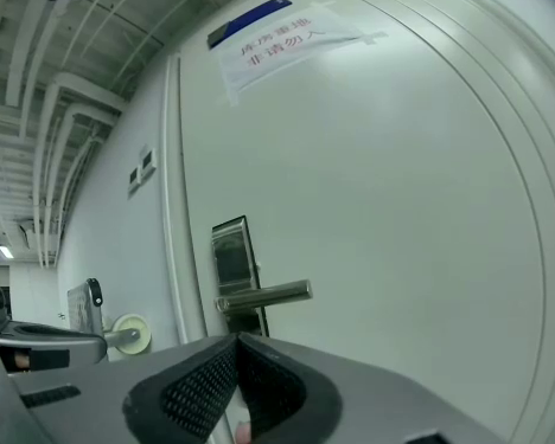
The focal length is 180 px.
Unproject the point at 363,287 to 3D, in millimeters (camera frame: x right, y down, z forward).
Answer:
(109, 77, 209)

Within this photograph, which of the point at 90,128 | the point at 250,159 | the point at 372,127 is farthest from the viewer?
the point at 90,128

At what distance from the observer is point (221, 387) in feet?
0.21

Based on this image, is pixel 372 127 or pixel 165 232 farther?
pixel 165 232

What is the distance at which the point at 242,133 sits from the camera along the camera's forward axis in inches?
12.57

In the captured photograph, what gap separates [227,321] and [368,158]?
0.32m

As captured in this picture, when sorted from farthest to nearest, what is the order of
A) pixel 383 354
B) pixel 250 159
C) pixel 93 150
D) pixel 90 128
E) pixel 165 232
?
pixel 93 150 → pixel 90 128 → pixel 165 232 → pixel 250 159 → pixel 383 354

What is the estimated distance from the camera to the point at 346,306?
0.21 meters

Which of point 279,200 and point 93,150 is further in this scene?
point 93,150

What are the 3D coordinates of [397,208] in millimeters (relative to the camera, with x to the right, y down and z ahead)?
(150, -19, 211)

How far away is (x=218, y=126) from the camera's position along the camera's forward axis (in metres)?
0.35

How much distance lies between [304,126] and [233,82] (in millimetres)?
233

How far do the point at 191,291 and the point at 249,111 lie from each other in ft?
1.25

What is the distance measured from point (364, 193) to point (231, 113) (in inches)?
11.66

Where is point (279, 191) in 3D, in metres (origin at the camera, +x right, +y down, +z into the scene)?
(0.003, -0.046, 0.273)

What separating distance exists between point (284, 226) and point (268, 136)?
15.8 centimetres

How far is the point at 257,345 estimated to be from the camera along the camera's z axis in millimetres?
86

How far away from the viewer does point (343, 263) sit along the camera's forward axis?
22.3 cm

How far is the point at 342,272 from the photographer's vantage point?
0.726 feet

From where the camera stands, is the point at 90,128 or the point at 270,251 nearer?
the point at 270,251

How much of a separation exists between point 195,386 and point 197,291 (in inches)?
11.80

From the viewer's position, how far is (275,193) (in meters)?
0.28

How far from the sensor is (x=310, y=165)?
10.33 inches
